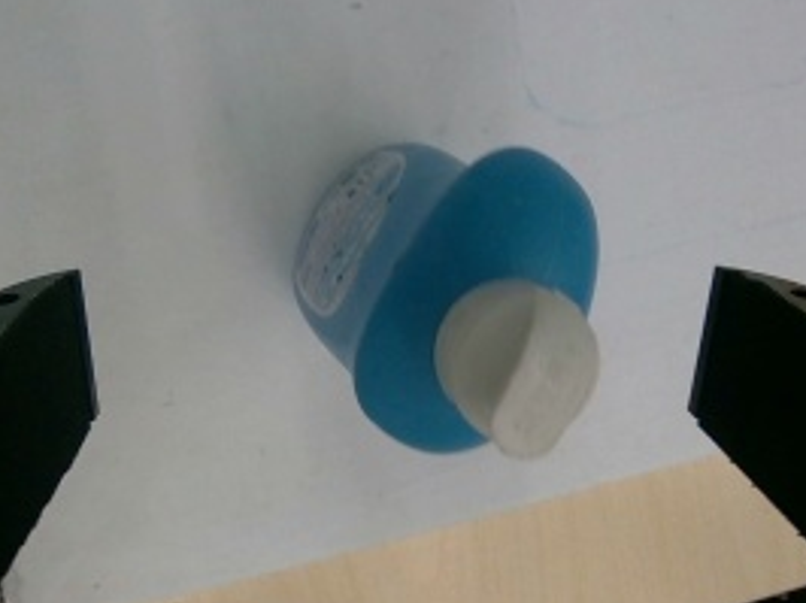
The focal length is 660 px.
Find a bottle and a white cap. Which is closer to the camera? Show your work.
Bottle: pixel (446, 246), depth ≈ 15.6 cm
White cap: pixel (516, 337), depth ≈ 13.1 cm
Comparison: 13.1 < 15.6
Answer: white cap
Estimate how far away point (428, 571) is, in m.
0.359
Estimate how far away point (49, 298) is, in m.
0.090
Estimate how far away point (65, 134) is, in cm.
29.6
